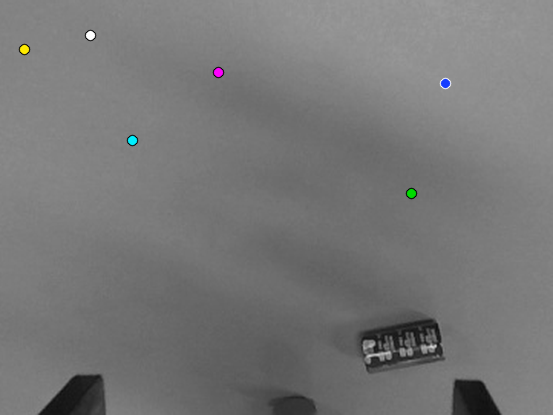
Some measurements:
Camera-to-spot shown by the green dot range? 43.8 centimetres.
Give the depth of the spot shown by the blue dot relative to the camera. 41.0 centimetres.
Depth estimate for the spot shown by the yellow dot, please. 44.1 centimetres.
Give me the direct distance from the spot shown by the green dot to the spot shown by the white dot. 26.0 centimetres.
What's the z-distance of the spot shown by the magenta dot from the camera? 42.8 centimetres.
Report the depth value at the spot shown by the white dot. 43.2 centimetres.
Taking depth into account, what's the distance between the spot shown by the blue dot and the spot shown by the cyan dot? 23.4 centimetres.
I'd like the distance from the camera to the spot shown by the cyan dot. 45.2 centimetres.
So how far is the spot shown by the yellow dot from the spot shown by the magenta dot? 14.4 centimetres.
